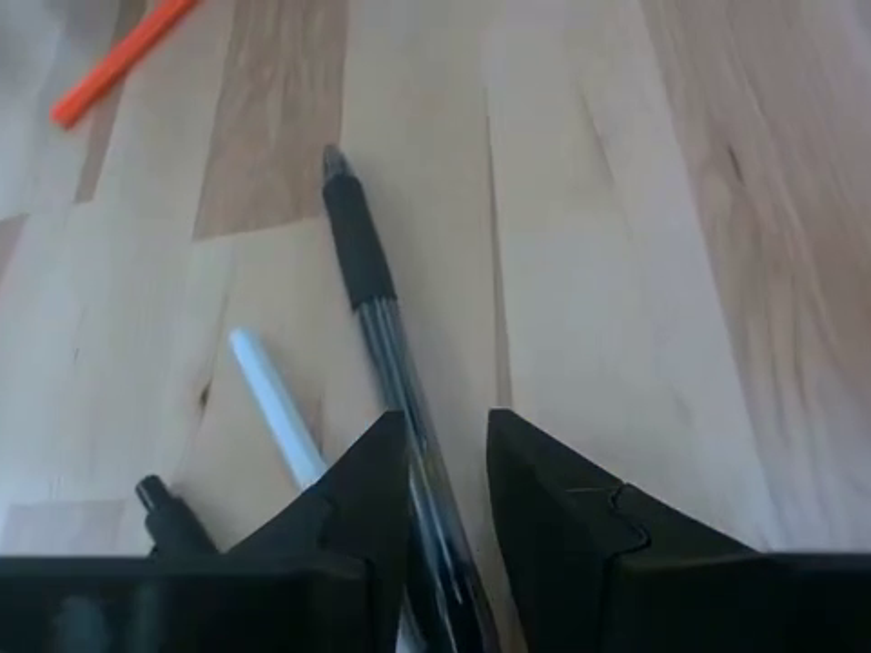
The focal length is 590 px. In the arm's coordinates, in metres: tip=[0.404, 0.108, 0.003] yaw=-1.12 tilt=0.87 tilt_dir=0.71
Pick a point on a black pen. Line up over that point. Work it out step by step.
Black pen: at (445, 586)
Going straight down, the gripper lands at: (465, 453)
Gap right in the image ≈ -0.004 m
Gap up in the image ≈ -0.026 m
Image right, in the arm's axes = (cos(yaw), sin(yaw)) = (cos(-1.12), sin(-1.12)) = (0.436, -0.900)
Image up, in the arm's axes = (-sin(yaw), cos(yaw)) = (0.900, 0.436)
Move = gap right · image right + gap up · image up = -0.004 · (0.436, -0.900) + (-0.026) · (0.900, 0.436) = (-0.025, -0.008) m
Goal = tip + move = (0.404, 0.108) + (-0.025, -0.008) = (0.379, 0.100) m
Length of the move = √((-0.025)² + (-0.008)²) = 0.026 m
Lined up before moving (within 0.02 m)? 0.026 ≥ 0.02, so no
